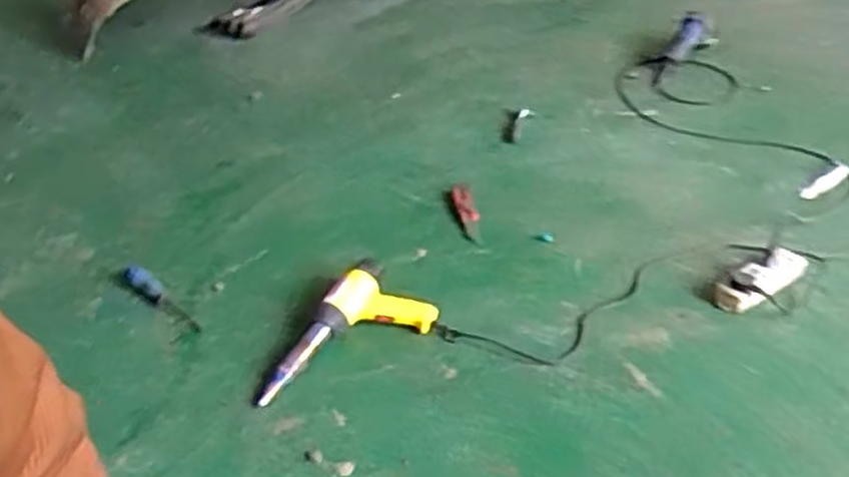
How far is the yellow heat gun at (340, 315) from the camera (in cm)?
116.0
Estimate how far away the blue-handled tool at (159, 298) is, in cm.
127.7
